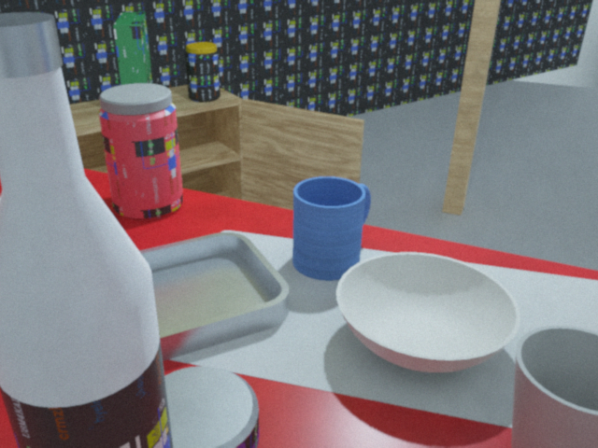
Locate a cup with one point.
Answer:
(581, 383)

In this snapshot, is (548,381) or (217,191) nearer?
(548,381)

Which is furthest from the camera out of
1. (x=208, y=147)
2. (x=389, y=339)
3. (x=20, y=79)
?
(x=208, y=147)

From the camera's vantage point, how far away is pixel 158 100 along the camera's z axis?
63.6 centimetres

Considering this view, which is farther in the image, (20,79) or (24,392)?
(24,392)

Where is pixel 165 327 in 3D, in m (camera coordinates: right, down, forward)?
(-0.119, 0.093, 0.515)

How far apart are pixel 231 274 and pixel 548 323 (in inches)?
11.84

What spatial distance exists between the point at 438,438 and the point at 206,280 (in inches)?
10.53

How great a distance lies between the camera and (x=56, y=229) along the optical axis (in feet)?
0.72

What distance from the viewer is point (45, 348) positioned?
0.23 metres

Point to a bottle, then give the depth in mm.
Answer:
(60, 264), 222 mm

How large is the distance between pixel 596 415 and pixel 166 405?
0.24 meters

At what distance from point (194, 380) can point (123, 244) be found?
0.20m

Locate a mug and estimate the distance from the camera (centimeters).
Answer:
[328,227], 56.1 centimeters

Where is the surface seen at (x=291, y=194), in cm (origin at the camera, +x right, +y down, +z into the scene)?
(-2.2, -8.0, 157.2)

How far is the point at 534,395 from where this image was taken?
36.1 centimetres

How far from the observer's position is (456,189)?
8.592ft

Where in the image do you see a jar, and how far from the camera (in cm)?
(141, 150), 64.6 cm

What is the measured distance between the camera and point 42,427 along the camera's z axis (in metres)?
0.25

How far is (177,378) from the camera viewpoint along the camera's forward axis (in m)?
0.42

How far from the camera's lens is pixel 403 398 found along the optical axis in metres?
0.45
